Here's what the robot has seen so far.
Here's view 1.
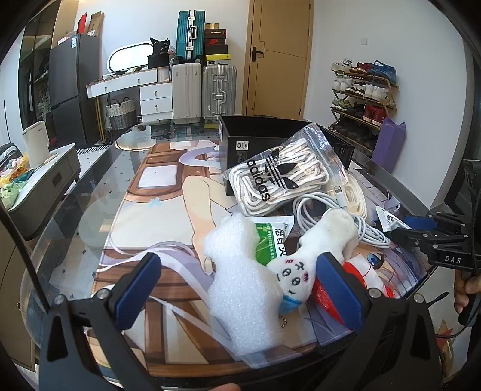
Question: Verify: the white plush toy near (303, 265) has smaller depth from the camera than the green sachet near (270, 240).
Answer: Yes.

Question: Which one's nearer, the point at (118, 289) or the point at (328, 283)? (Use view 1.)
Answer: The closer one is the point at (118, 289).

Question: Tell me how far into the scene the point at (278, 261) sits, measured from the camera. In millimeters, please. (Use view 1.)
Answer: It's roughly 119 mm from the lens.

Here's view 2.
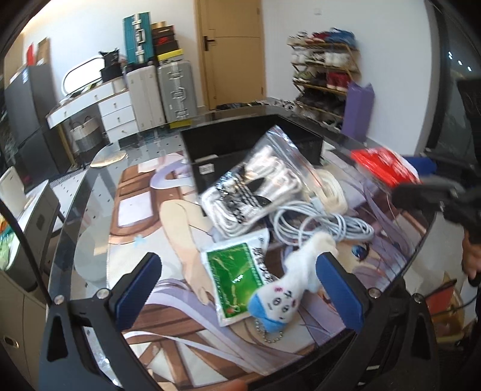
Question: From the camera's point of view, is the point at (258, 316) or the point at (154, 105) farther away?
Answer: The point at (154, 105) is the farther one.

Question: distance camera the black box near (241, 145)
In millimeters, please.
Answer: Estimated at 310 mm.

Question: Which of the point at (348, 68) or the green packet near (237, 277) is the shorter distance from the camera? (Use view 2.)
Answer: The nearer one is the green packet near (237, 277).

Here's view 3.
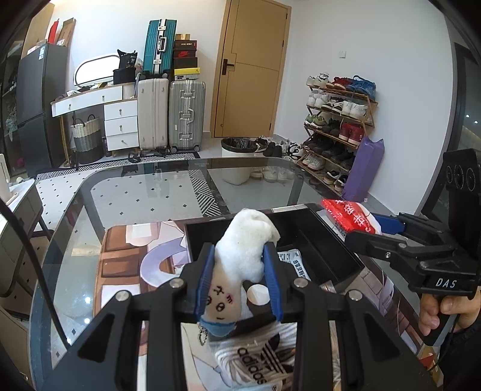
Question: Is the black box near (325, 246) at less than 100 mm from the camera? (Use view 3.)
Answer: No.

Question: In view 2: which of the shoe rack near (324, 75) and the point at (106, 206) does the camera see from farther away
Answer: Looks like the shoe rack near (324, 75).

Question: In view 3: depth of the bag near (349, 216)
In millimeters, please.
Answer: Around 137 mm.

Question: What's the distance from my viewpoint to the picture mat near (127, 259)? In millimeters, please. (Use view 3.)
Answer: Estimated at 219 mm.

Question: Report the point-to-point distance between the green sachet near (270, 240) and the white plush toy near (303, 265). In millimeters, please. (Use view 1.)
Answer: Around 43 mm, point to point.

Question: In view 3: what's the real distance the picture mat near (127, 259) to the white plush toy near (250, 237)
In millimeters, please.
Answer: They're about 205 mm apart.

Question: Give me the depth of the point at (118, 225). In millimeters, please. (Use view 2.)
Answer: 219 mm.

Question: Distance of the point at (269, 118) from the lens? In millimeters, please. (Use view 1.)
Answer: That's 287 mm.

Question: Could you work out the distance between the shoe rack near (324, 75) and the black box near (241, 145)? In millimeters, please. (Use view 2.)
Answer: Somewhere around 1640 mm.

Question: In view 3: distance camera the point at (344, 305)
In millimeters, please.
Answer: Around 64 mm.

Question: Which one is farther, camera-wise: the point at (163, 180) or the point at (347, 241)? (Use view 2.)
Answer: The point at (163, 180) is further away.

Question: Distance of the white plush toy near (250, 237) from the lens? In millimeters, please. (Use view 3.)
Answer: The camera is 117 mm from the white plush toy near (250, 237).

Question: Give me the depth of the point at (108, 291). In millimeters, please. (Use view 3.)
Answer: It's about 169 mm away.

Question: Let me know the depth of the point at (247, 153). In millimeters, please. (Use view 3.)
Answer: It's roughly 1190 mm from the lens.

